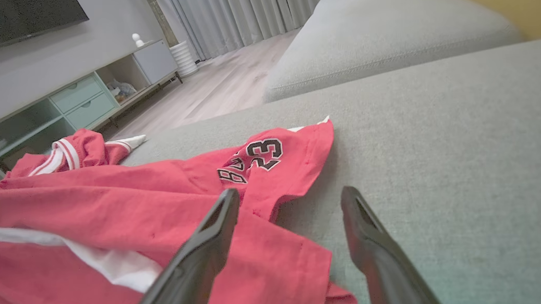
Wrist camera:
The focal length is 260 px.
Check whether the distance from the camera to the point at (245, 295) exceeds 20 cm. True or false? False.
